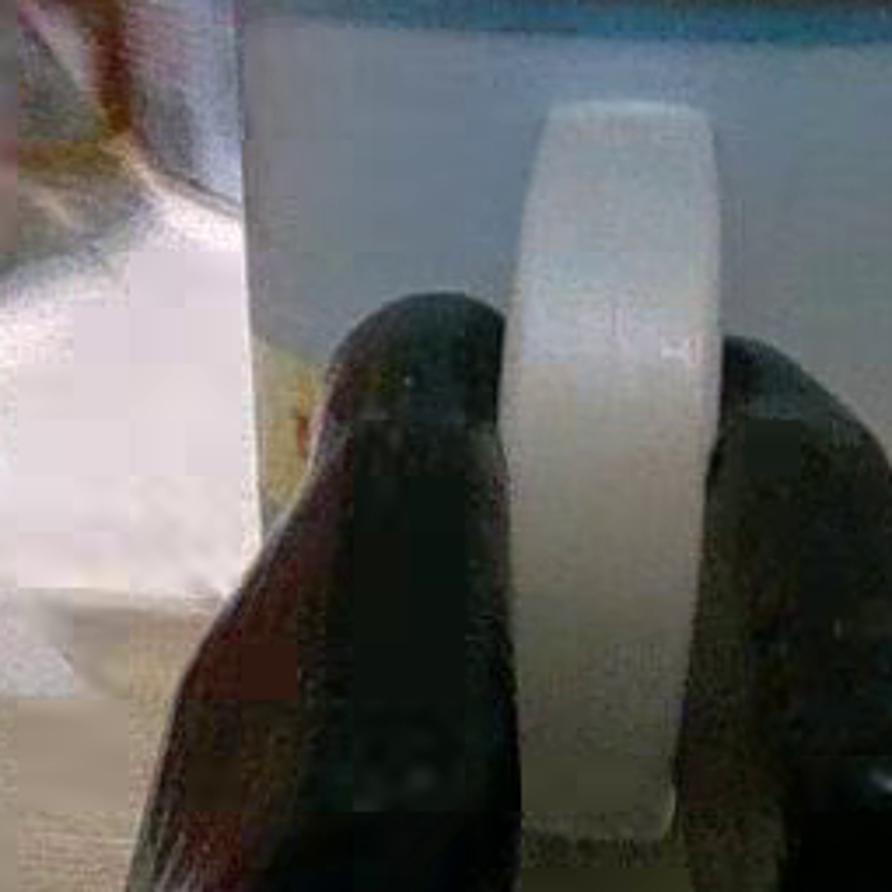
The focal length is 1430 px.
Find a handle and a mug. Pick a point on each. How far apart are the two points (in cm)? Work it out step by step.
Handle: at (617, 288), depth ~ 7.9 cm
Mug: at (669, 113), depth ~ 9.9 cm
Gap in the image plane ~ 1.3 cm
Depth gap = 9.9 - 7.9 = 2.0 cm
Straight-line distance = sqrt(gap in the image plane**2 + depth gap**2) = sqrt(1.3**2 + 2.0**2) = 2.4 cm
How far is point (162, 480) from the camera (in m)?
0.215
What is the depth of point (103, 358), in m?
0.258
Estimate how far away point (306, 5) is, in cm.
11.4
